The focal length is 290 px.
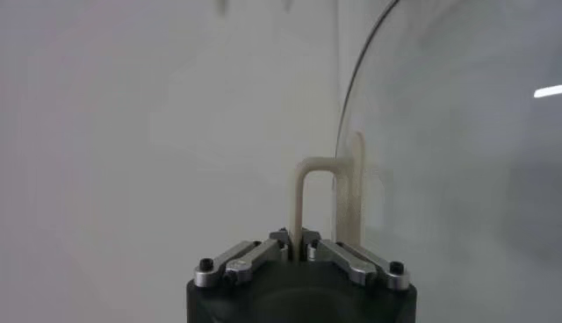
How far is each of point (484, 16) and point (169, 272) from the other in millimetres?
594

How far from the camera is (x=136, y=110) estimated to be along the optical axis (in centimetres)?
54.4

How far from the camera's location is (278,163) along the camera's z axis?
549 millimetres

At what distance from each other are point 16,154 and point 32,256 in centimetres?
19.8

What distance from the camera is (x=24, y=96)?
0.55 m

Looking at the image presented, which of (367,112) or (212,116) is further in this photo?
(212,116)

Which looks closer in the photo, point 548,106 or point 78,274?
point 548,106

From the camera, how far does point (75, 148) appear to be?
546 mm

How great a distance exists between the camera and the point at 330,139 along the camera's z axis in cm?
54.8

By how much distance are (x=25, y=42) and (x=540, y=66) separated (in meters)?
0.76

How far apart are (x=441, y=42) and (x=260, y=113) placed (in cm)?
34.4

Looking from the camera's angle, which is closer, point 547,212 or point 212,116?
point 547,212

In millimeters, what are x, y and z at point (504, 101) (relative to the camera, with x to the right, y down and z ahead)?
(150, -42, 194)

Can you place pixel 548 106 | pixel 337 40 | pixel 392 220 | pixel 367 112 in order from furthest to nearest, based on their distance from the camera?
pixel 337 40, pixel 367 112, pixel 392 220, pixel 548 106

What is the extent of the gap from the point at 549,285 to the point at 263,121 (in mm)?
449

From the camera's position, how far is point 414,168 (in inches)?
12.18

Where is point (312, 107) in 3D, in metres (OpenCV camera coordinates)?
(0.056, -0.104, 0.546)

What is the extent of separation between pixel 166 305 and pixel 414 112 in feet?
1.81

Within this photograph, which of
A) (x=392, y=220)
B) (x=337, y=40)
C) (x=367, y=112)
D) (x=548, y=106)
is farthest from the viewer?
(x=337, y=40)

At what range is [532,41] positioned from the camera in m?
0.17

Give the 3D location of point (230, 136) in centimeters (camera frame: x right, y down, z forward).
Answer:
(-9.8, -5.0, 54.7)

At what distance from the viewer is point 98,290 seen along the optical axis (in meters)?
0.55

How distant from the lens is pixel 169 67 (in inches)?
21.37
